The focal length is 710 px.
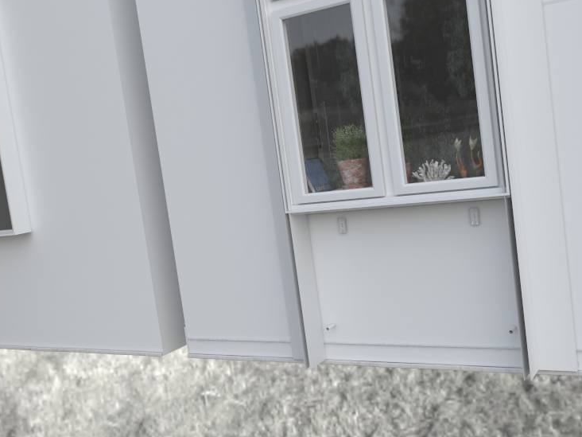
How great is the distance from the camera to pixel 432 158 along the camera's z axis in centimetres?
308

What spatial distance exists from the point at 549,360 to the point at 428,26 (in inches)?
60.1

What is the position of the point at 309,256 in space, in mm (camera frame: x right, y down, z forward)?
(95, 194, 3579)

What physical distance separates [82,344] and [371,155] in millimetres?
2485

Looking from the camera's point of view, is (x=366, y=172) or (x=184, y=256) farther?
(x=184, y=256)

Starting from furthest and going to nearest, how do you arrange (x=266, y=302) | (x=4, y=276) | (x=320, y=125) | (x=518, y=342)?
(x=4, y=276) → (x=266, y=302) → (x=320, y=125) → (x=518, y=342)

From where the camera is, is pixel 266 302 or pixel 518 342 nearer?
pixel 518 342

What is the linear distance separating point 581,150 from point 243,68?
5.59ft

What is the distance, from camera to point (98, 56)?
4155 millimetres

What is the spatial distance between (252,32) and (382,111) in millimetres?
851

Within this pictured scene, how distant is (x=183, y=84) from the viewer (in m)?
3.87

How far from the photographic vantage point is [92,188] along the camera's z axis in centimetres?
434

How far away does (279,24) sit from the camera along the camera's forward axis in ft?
11.0

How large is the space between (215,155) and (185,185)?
0.90ft

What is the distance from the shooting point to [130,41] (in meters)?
4.19

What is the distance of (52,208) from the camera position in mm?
4559

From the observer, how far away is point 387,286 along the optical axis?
11.2ft

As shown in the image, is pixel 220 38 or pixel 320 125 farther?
pixel 220 38

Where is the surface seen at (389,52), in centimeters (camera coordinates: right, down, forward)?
(44, -73, 311)

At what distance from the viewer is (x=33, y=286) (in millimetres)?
4768

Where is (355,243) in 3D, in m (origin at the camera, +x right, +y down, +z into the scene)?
(0.32, 0.13, 3.47)

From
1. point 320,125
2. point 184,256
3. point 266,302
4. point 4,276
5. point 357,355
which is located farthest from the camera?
point 4,276

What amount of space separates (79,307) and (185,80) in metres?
1.70
